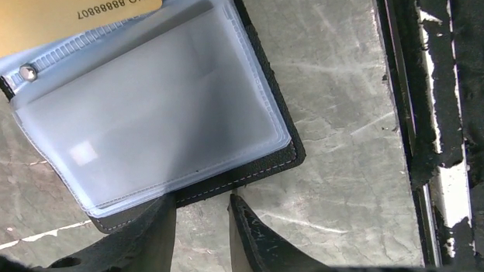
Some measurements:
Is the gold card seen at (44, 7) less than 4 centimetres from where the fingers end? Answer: no
